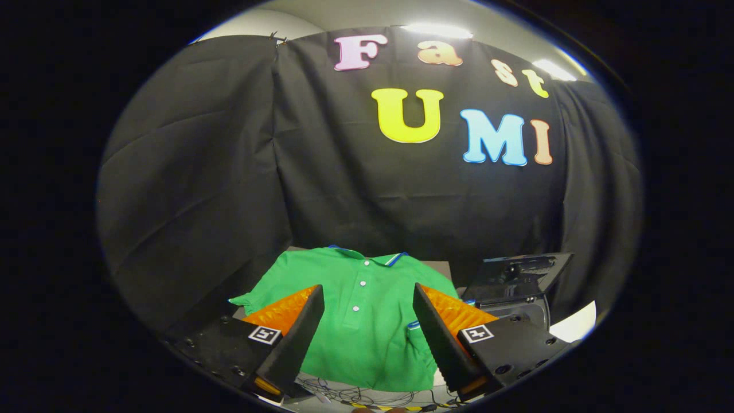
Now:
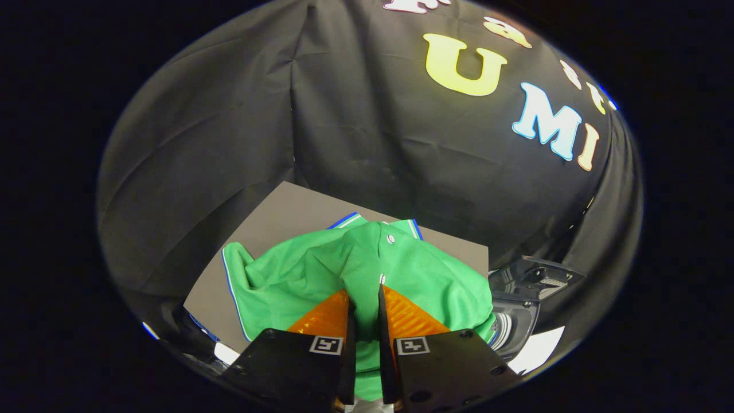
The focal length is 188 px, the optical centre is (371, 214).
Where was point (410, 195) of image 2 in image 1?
[397, 244]
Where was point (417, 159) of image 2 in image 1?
[394, 212]
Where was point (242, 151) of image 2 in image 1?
[247, 225]
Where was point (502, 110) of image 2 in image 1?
[450, 146]
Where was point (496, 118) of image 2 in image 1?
[448, 156]
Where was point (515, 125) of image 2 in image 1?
[465, 155]
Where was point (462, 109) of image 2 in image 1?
[417, 159]
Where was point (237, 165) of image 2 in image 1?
[244, 237]
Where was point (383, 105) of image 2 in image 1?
[354, 173]
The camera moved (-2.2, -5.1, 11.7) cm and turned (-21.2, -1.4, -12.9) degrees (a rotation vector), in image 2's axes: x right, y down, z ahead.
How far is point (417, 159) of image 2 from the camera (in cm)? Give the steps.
In image 1: (394, 212)
Lens distortion: too large to triangulate
Depth by eye ~ 74.0 cm
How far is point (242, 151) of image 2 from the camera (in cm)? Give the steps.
In image 1: (247, 225)
Lens distortion: too large to triangulate
Depth by eye ~ 51.6 cm
